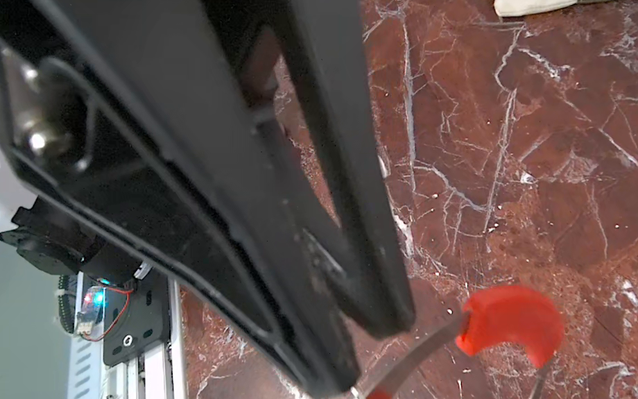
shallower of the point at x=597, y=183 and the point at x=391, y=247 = The point at x=391, y=247.
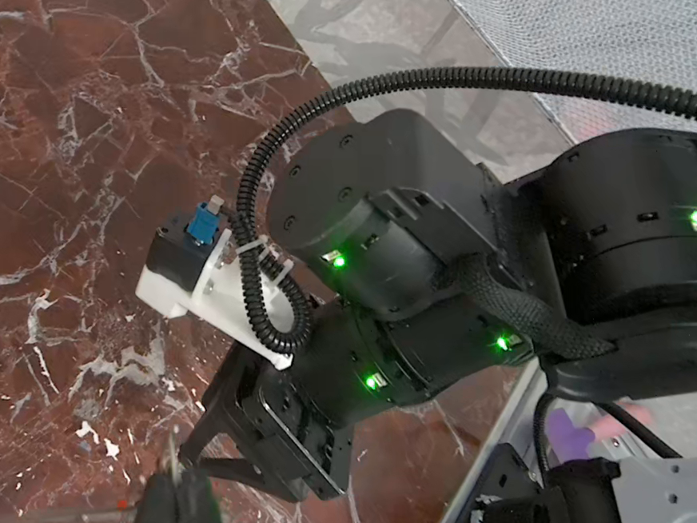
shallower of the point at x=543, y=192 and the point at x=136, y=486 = The point at x=543, y=192.
